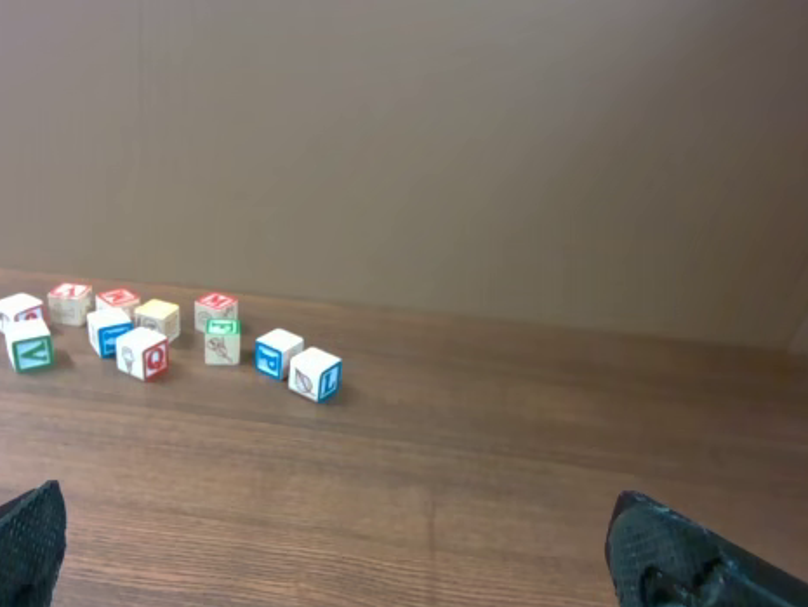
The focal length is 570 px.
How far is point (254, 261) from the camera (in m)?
0.622
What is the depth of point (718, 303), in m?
0.620
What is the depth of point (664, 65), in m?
0.520
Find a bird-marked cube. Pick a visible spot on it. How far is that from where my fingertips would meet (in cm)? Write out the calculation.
Where the fingertips would meet: at (335, 518), depth ≈ 9.5 cm
Bird-marked cube: at (317, 366), depth ≈ 45.3 cm
Ahead = object depth - fingertip depth = 45.3 - 9.5 = 35.8 cm
Right of the fingertips ≈ -1.5 cm
Down from the fingertips ≈ 0.9 cm
Straight-line distance = sqrt(ahead^2 + right^2 + down^2) = sqrt(35.8^2 + (-1.5)^2 + 0.9^2) = 35.8 cm
